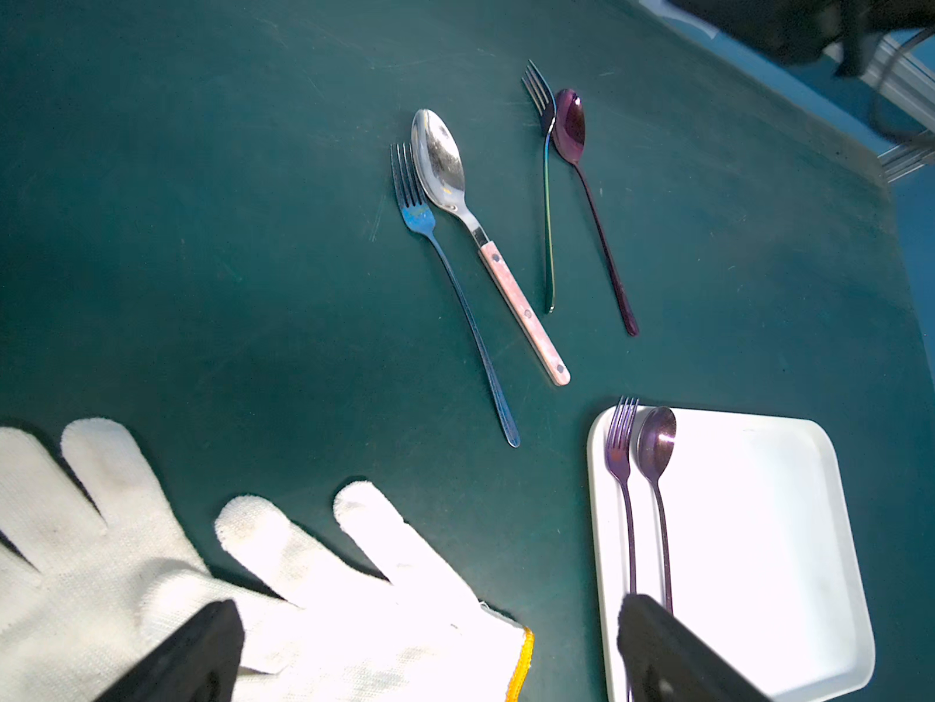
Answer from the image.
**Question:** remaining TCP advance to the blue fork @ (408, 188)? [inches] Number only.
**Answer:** 9.8

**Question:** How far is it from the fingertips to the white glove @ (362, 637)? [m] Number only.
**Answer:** 0.148

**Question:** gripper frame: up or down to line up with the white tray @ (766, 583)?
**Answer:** down

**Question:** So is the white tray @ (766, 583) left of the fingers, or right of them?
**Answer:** right

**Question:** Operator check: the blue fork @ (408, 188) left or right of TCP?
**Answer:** left

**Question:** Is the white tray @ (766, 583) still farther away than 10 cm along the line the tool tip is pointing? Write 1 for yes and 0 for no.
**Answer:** 1

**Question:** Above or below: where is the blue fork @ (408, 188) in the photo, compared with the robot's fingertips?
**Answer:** above

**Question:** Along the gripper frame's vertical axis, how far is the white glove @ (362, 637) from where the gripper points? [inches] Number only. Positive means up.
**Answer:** -5.0

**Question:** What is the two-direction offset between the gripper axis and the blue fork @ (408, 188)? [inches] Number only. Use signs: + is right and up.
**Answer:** [-0.6, 2.8]

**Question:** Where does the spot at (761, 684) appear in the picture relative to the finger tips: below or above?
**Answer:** below

